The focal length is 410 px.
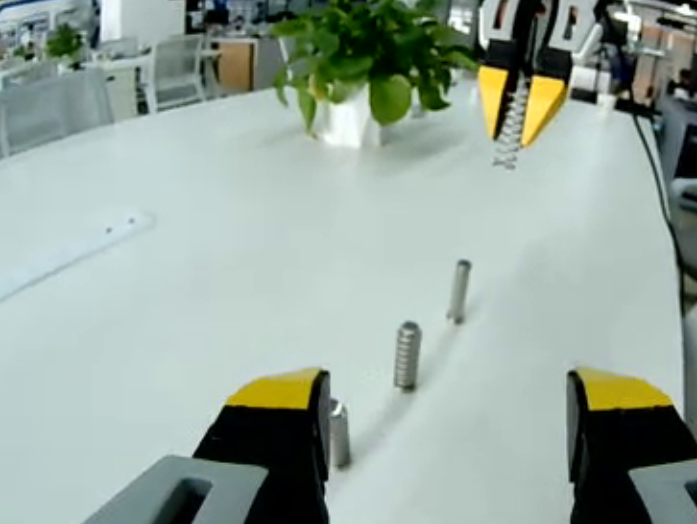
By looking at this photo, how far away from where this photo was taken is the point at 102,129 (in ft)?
2.778

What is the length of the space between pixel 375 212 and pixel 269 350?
0.259 metres

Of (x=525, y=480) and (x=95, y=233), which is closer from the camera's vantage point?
(x=525, y=480)

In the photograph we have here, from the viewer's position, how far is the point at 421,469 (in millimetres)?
223

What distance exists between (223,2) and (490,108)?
7.056 meters

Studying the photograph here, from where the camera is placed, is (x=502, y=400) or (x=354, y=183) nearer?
(x=502, y=400)

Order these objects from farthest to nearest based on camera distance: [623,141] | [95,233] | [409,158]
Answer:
[623,141] > [409,158] > [95,233]

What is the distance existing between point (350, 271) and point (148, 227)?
0.263 m

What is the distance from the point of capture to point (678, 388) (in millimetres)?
239

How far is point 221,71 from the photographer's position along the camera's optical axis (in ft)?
14.397

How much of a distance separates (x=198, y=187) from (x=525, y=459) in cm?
52.8

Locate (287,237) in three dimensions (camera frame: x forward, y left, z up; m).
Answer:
(0.453, 0.069, 0.027)

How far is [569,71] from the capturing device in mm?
206

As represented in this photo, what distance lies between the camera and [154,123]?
0.875 metres

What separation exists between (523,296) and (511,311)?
3.0 cm

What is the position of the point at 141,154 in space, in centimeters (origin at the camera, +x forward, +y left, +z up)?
(68.4, 40.3, 18.2)

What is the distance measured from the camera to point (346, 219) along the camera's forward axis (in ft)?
1.609

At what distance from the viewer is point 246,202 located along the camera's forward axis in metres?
0.525

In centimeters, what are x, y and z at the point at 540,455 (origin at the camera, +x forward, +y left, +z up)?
(22.0, -11.4, -13.0)

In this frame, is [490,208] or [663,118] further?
[663,118]

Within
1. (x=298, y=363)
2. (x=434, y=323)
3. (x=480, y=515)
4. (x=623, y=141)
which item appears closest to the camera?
(x=480, y=515)

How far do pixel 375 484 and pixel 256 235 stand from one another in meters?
0.311

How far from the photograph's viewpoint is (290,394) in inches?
3.95
